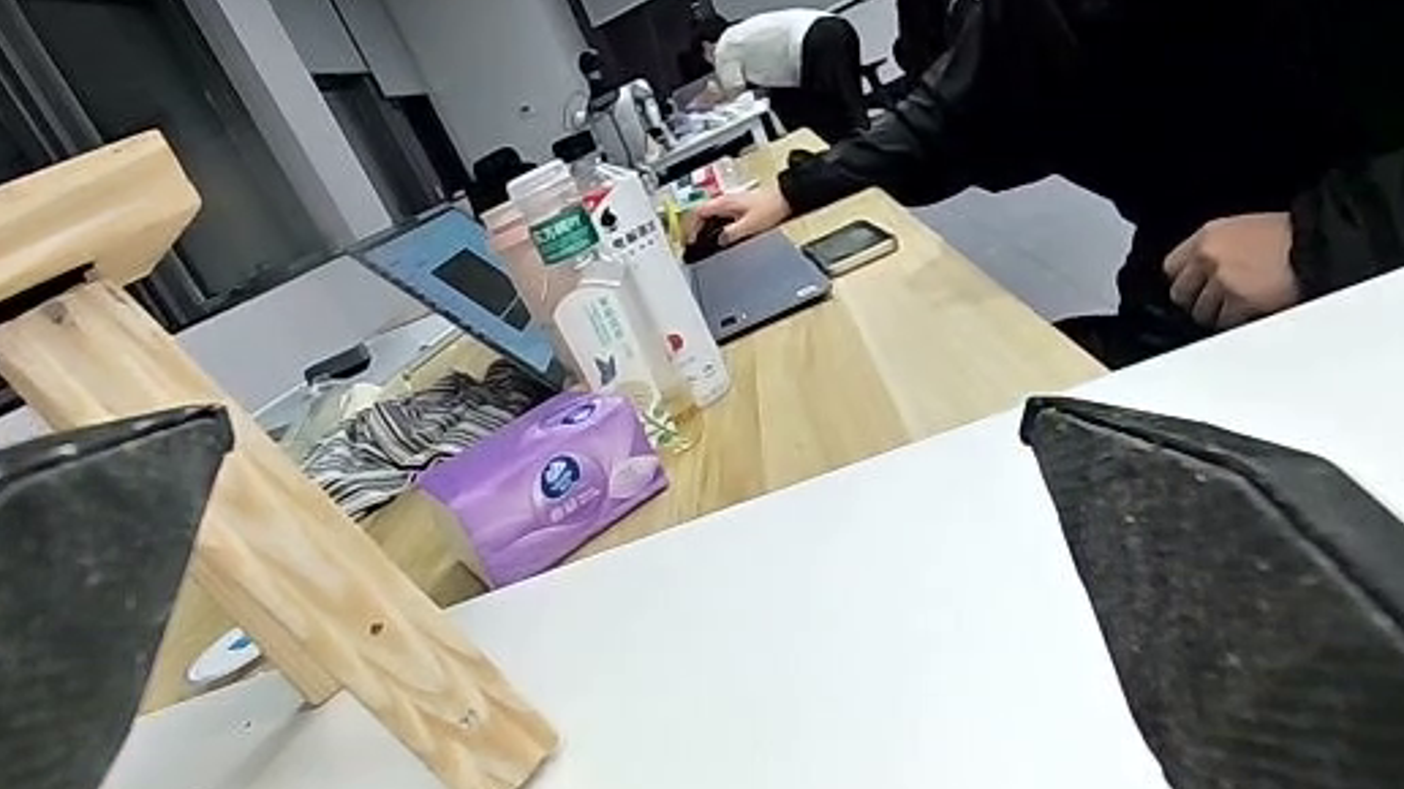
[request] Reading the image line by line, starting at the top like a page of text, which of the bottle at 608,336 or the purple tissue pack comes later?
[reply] the purple tissue pack
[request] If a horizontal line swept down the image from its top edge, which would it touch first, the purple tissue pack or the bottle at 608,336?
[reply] the bottle
